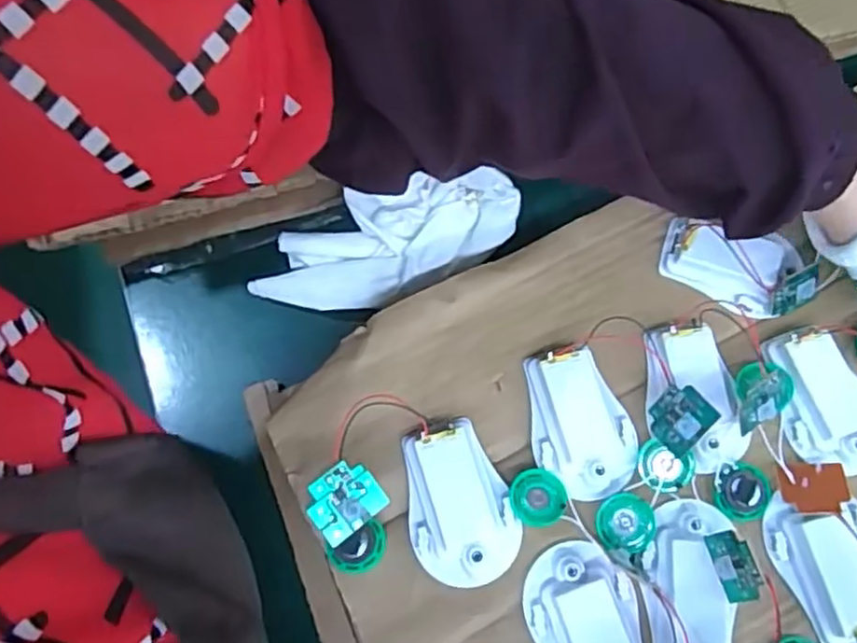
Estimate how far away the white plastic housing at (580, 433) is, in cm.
35.5
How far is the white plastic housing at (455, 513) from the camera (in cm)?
34.1
